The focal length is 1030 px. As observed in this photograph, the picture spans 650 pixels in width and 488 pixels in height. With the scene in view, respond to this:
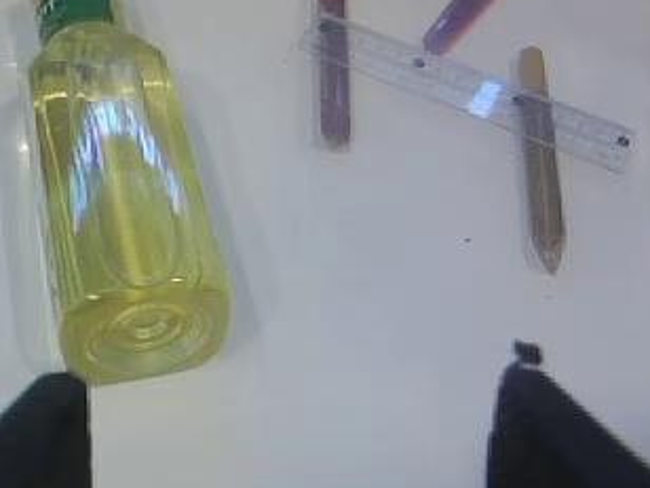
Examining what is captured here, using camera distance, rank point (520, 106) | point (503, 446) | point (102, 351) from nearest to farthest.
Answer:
point (503, 446) → point (102, 351) → point (520, 106)

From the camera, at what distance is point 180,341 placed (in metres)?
0.381

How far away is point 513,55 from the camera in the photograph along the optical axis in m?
0.528

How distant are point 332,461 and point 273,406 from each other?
0.098 ft

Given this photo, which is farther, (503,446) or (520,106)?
(520,106)

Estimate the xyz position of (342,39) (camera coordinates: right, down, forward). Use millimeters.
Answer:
(9, -101, 506)

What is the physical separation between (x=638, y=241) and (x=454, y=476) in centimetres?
14.6

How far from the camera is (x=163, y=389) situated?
391 mm

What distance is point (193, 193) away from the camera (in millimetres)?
396

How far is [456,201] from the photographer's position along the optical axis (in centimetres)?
46.4

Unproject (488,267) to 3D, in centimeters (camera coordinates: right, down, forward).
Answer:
(6.9, 0.9, 44.4)

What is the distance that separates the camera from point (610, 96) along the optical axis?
0.518 m

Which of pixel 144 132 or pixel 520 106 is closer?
pixel 144 132

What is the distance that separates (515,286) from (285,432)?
0.119m

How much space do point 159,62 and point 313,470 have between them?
175mm

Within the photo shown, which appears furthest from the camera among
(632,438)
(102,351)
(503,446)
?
(632,438)

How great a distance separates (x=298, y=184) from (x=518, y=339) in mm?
114

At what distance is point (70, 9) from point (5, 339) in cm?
14.3

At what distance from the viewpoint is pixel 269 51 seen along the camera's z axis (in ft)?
1.660

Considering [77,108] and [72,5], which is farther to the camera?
[72,5]

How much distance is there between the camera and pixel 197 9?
51.9 centimetres

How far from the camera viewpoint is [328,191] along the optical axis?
18.03 inches

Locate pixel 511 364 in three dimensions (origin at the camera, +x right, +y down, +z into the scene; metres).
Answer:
(0.073, 0.047, 0.418)
